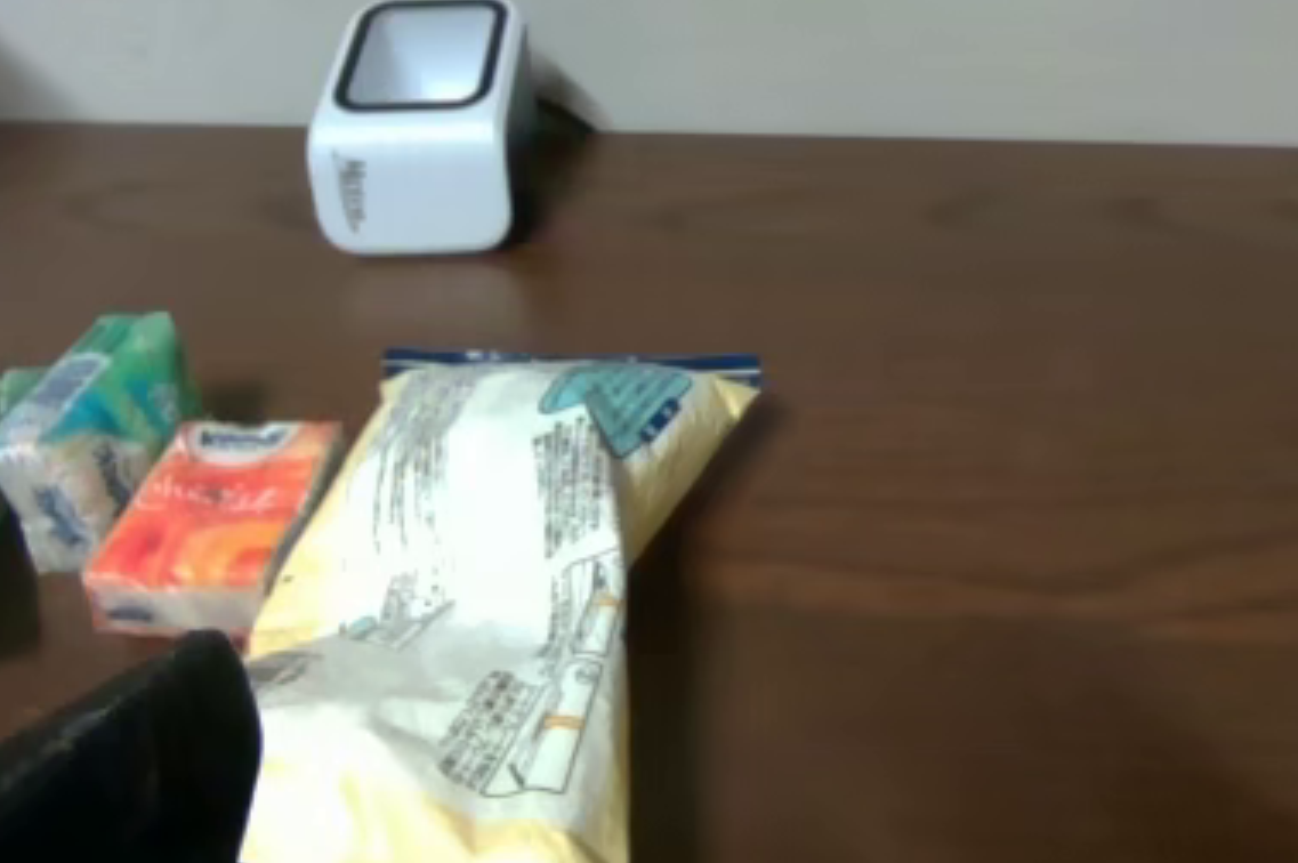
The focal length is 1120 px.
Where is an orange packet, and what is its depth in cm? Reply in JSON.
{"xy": [176, 570], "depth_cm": 30.3}
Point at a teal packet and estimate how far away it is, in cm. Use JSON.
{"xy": [77, 443], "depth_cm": 32.3}
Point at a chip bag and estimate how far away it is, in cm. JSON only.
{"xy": [436, 642], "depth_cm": 26.2}
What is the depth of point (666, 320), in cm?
45.8
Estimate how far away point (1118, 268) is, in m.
0.48
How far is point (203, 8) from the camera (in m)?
0.62
